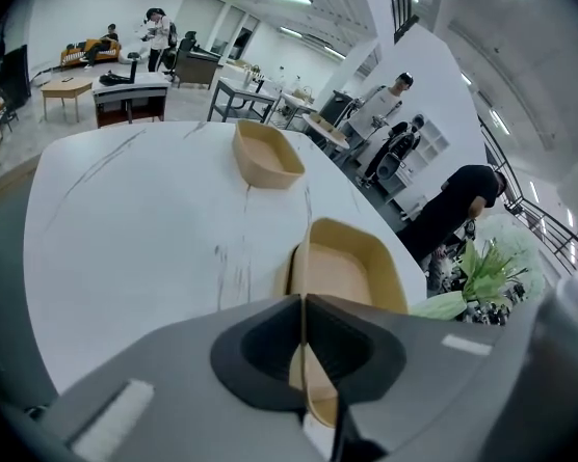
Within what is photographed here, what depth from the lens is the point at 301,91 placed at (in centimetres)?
322.2

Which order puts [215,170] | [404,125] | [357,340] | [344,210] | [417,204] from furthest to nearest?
[417,204], [404,125], [344,210], [215,170], [357,340]

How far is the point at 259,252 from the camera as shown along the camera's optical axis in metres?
0.199

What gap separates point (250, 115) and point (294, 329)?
246.0 cm

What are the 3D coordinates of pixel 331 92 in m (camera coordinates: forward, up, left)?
(2.218, 2.550, -0.734)

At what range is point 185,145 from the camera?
225 millimetres

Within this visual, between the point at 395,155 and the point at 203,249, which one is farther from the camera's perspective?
the point at 395,155

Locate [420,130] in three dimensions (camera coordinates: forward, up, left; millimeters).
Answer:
(2184, 2027, -2641)

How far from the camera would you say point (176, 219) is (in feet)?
0.541

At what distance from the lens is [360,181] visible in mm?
2735

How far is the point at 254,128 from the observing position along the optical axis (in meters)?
0.302

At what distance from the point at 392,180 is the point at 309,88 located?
123.63 inches

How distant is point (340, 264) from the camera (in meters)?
0.175

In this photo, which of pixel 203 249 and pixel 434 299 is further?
pixel 434 299

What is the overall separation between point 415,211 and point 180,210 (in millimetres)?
4073

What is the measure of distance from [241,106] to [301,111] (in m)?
1.155

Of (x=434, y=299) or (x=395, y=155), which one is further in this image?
(x=395, y=155)

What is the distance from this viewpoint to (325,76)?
9.145ft

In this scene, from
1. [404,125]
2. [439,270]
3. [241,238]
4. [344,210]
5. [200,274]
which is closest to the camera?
[200,274]

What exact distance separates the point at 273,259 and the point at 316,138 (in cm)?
280.5

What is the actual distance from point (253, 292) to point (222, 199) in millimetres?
131

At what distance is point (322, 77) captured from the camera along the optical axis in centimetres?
283.0

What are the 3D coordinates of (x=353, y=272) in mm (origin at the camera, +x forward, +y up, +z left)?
(176, -51, -77)
